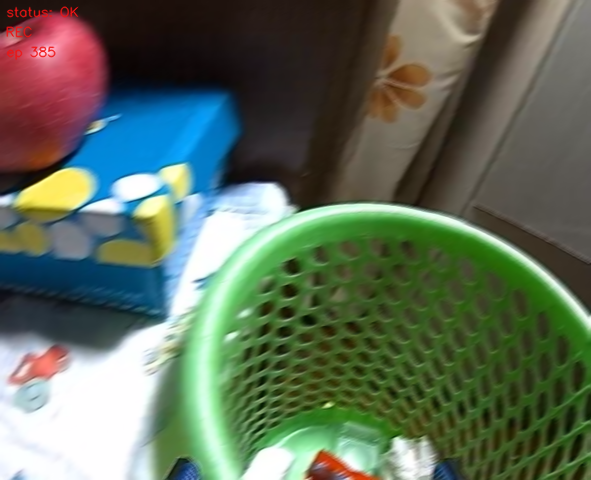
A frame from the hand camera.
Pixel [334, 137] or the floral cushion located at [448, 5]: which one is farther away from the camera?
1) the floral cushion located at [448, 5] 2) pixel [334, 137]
1) the floral cushion located at [448, 5]
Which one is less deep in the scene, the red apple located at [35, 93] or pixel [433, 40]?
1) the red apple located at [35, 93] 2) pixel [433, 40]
1) the red apple located at [35, 93]
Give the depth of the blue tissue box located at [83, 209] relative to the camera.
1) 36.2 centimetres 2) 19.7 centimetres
2) 19.7 centimetres
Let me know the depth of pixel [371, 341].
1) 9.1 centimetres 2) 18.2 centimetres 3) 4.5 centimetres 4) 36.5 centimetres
4) 36.5 centimetres
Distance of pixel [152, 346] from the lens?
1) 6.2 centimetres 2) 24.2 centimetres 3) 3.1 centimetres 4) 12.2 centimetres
2) 24.2 centimetres
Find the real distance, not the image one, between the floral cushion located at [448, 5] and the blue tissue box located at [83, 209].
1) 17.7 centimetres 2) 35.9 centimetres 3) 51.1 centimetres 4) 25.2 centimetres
3) 51.1 centimetres
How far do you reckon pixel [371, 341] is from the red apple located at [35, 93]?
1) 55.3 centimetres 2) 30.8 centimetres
2) 30.8 centimetres
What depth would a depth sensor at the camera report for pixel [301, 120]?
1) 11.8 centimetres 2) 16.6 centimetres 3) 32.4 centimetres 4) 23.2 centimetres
3) 32.4 centimetres
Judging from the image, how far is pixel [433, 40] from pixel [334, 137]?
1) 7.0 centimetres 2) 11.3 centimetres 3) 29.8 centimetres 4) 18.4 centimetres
3) 29.8 centimetres
